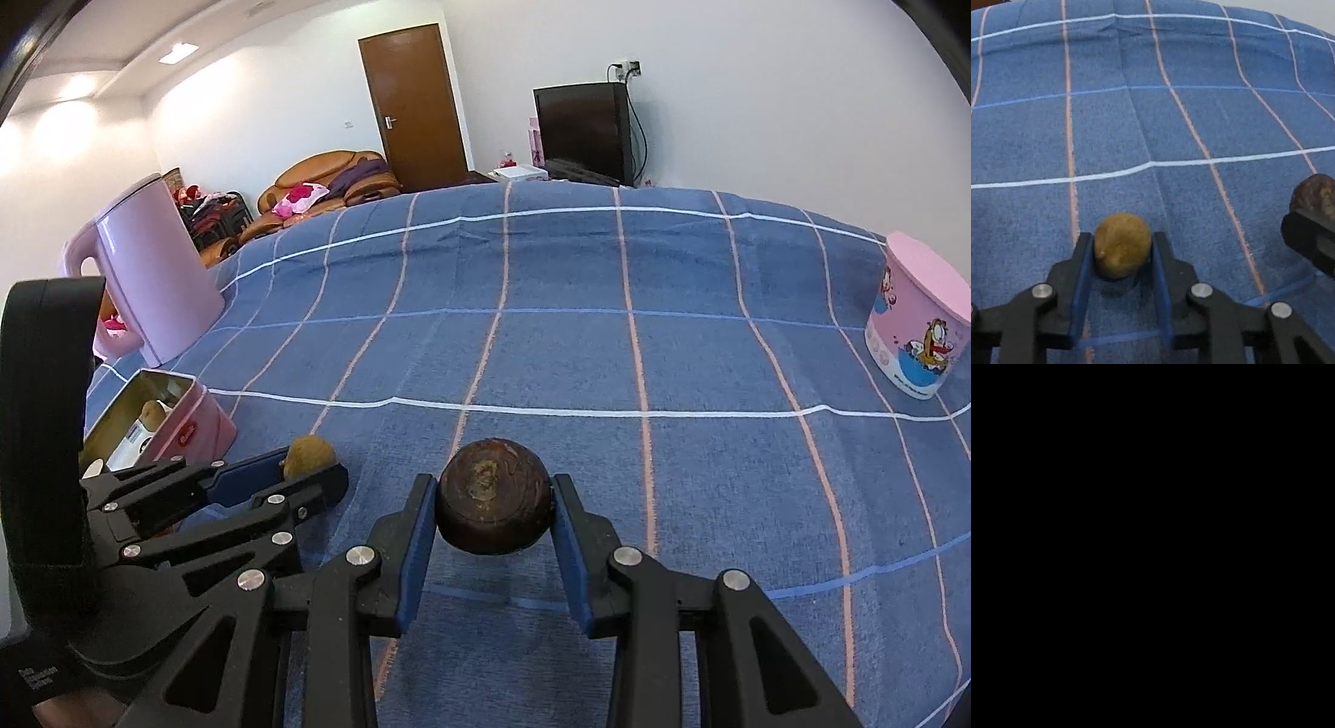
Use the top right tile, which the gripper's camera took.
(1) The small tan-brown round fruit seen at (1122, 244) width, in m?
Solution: Somewhere near 0.024 m.
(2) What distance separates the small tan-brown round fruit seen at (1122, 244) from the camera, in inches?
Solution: The camera is 4.1 in from the small tan-brown round fruit seen at (1122, 244).
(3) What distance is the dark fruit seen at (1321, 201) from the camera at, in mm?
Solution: 98 mm or so.
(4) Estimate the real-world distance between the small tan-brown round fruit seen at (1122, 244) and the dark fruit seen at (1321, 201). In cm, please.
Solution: ~9.4 cm
